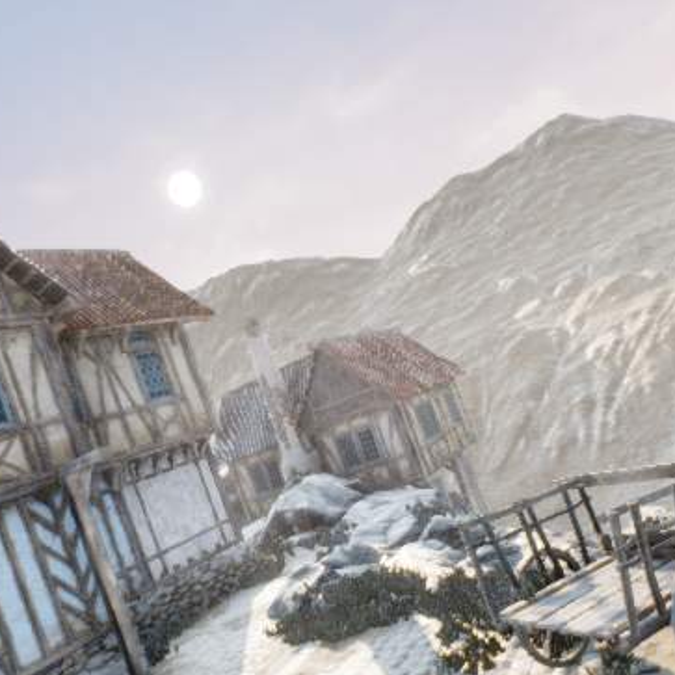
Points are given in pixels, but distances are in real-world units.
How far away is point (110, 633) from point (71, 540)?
6.09 ft

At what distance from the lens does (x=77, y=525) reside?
396 inches

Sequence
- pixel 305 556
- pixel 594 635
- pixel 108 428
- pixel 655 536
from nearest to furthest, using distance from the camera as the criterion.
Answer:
pixel 594 635 < pixel 655 536 < pixel 108 428 < pixel 305 556

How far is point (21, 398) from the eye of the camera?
33.9 feet

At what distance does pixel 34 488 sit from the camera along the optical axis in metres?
10.0

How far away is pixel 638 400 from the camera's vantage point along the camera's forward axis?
141 ft

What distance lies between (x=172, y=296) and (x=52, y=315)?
16.0 feet

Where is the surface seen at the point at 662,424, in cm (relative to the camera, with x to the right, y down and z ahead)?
(2136, 609, 4033)

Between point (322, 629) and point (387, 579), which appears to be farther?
point (387, 579)

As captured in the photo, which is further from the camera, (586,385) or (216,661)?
(586,385)

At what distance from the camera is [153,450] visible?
1361 cm

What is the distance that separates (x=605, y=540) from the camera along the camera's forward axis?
21.2 feet

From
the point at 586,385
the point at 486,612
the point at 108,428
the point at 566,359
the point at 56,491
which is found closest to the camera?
the point at 486,612

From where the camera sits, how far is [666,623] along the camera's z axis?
183 inches

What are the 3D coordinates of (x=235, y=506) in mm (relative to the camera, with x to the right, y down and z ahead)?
(-4952, 8254, 27524)

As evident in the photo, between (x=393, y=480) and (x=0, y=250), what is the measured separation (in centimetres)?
1512

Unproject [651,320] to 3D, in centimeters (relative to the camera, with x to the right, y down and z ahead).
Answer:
(2624, -92, 5249)

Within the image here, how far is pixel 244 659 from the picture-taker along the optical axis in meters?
9.17

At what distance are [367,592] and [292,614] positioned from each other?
1.48 meters

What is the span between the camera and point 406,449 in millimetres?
21159

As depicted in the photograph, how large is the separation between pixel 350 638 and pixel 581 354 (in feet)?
163

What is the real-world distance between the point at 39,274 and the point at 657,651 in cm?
1112

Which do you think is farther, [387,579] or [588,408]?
[588,408]
